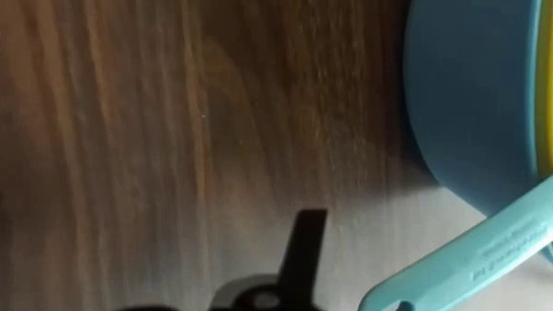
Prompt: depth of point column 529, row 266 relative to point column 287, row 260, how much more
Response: 0.277 meters.

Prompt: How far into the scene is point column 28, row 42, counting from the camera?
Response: 0.149 meters.

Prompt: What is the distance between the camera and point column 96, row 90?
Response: 0.162 meters.

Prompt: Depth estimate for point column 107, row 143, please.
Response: 0.166 meters.

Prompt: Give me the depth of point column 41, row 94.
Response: 0.152 meters.

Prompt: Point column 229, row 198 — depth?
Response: 0.198 meters.

